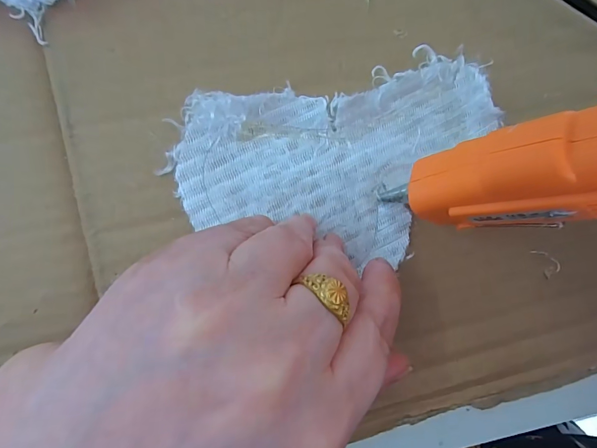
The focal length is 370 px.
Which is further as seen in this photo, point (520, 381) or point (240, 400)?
point (520, 381)

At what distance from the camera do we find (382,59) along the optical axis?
0.553ft

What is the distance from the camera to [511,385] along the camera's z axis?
0.561 ft

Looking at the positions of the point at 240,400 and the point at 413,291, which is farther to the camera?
the point at 413,291

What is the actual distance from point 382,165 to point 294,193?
4.2 centimetres

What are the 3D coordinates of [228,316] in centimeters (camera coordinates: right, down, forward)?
(-1.6, 2.1, 8.7)

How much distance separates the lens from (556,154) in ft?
0.290

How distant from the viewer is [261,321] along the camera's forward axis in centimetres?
8.9

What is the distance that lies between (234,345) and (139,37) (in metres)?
0.144

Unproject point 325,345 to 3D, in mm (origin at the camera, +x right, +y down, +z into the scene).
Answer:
(7, 32, 97)

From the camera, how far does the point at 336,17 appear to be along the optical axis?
169 millimetres

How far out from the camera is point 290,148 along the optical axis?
16.5 cm

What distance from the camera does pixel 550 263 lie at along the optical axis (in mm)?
171

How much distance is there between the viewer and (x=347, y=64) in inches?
6.64

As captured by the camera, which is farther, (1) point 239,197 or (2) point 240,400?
(1) point 239,197

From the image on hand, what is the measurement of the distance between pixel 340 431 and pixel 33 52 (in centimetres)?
18.6

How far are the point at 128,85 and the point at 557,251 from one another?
20.9 centimetres

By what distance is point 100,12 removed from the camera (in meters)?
0.164

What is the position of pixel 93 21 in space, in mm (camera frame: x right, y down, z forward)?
(-86, -85, 164)

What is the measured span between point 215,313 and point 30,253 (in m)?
0.117

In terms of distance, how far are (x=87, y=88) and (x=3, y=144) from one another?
0.133 feet
